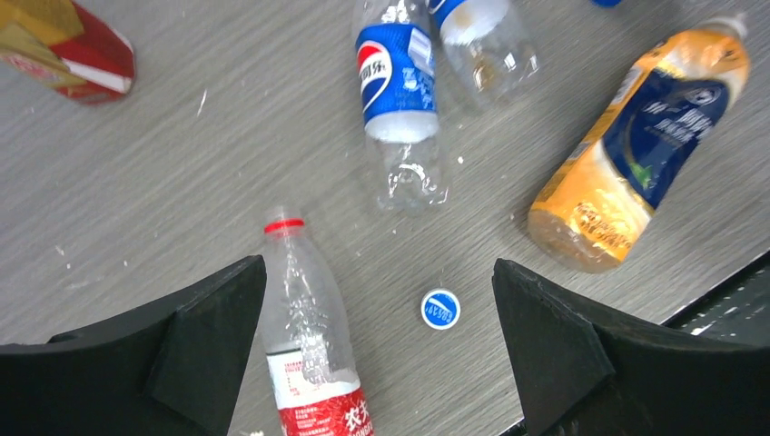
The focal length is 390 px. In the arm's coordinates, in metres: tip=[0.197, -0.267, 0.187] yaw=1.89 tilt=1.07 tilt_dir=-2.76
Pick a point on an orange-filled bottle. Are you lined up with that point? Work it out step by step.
Orange-filled bottle: pixel (597, 202)
Spot straight below the gripper: (401, 283)
Error right in the image ≈ 0.131 m
Error up in the image ≈ 0.048 m
Image right, in the arm's axes = (cos(yaw), sin(yaw)) = (cos(1.89), sin(1.89)) = (-0.314, 0.949)
Image up, in the arm's axes = (-sin(yaw), cos(yaw)) = (-0.949, -0.314)
Move = error right · image right + error up · image up = 0.131 · (-0.314, 0.949) + 0.048 · (-0.949, -0.314) = (-0.087, 0.109) m
Target = tip + move = (0.197, -0.267) + (-0.087, 0.109) = (0.110, -0.158) m
Distance to move = √((-0.087)² + 0.109²) = 0.139 m
Lined up (within 0.02 m)? 0.139 ≥ 0.02, so no
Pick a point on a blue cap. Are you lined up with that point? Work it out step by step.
Blue cap: pixel (439, 308)
Spot straight below the gripper: (401, 283)
Error right in the image ≈ 0.030 m
Error up in the image ≈ -0.020 m
Image right, in the arm's axes = (cos(yaw), sin(yaw)) = (cos(1.89), sin(1.89)) = (-0.314, 0.949)
Image up, in the arm's axes = (-sin(yaw), cos(yaw)) = (-0.949, -0.314)
Move = error right · image right + error up · image up = 0.030 · (-0.314, 0.949) + (-0.020) · (-0.949, -0.314) = (0.010, 0.035) m
Target = tip + move = (0.197, -0.267) + (0.010, 0.035) = (0.207, -0.232) m
Distance to move = √(0.010² + 0.035²) = 0.036 m
Lined up (within 0.02 m)? 0.036 ≥ 0.02, so no
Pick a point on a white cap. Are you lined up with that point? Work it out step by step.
White cap: pixel (734, 22)
Spot straight below the gripper: (401, 283)
Error right in the image ≈ 0.241 m
Error up in the image ≈ 0.181 m
Image right, in the arm's axes = (cos(yaw), sin(yaw)) = (cos(1.89), sin(1.89)) = (-0.314, 0.949)
Image up, in the arm's axes = (-sin(yaw), cos(yaw)) = (-0.949, -0.314)
Move = error right · image right + error up · image up = 0.241 · (-0.314, 0.949) + 0.181 · (-0.949, -0.314) = (-0.247, 0.172) m
Target = tip + move = (0.197, -0.267) + (-0.247, 0.172) = (-0.050, -0.095) m
Distance to move = √((-0.247)² + 0.172²) = 0.301 m
Lined up (within 0.02 m)? 0.301 ≥ 0.02, so no
